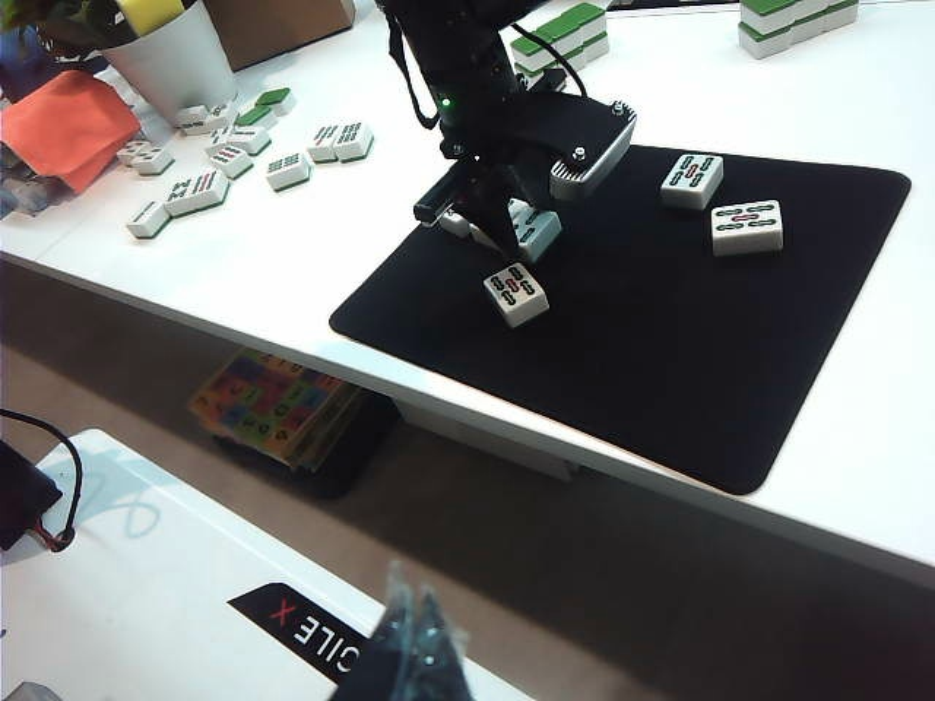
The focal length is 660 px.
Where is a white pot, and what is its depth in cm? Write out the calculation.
Position in the image: (177, 66)
Endpoints: (138, 90), (221, 47)
Size in pixels = √((221 - 138)² + (90 - 47)²) = 93 px
Physical size ≈ 13.0 cm
Depth = focal length × physical size / size in pixels = 660 × 13.0 / 93 = 92.3 cm
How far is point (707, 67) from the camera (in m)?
0.653
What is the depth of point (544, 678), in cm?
104.4
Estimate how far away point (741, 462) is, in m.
0.370
